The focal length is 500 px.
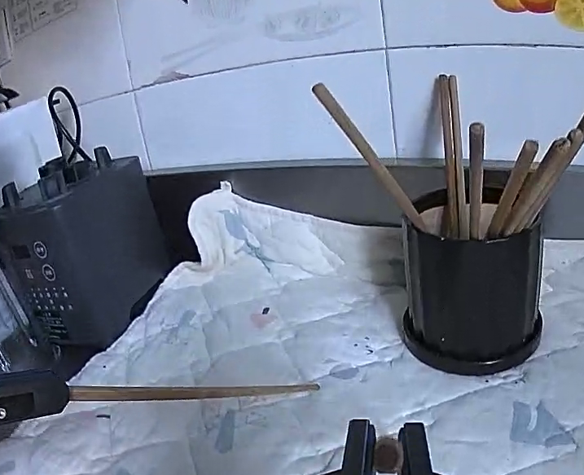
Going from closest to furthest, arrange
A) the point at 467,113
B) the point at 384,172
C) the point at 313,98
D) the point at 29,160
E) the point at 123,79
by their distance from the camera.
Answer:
the point at 384,172 < the point at 467,113 < the point at 313,98 < the point at 29,160 < the point at 123,79

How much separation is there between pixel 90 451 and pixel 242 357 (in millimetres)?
152

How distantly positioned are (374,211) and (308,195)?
7.1cm

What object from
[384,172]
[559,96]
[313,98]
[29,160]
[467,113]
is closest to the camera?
[384,172]

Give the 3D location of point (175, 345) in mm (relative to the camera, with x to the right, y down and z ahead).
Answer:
(-110, 96, 448)

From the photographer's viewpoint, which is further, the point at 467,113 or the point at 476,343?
the point at 467,113

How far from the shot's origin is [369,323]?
422 mm

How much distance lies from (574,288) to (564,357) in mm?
86

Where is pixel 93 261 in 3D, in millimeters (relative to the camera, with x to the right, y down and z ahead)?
(-197, 18, 464)

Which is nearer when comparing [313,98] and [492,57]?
[492,57]

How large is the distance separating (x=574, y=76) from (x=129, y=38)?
0.49 m

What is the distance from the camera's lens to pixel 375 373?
36.2 centimetres

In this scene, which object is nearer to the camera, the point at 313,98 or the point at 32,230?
the point at 32,230

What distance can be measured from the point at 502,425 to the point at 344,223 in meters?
0.26

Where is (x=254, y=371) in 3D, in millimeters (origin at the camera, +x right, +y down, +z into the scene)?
(-32, 107, 392)

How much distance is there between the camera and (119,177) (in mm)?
501

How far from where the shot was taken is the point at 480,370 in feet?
1.09

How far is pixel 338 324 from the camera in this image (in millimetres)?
428

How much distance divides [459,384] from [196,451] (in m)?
0.20

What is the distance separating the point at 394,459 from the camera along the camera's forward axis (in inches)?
4.40

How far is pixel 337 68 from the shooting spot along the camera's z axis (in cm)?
46.3

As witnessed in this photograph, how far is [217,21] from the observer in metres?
0.50

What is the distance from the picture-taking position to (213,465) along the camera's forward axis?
0.31 meters
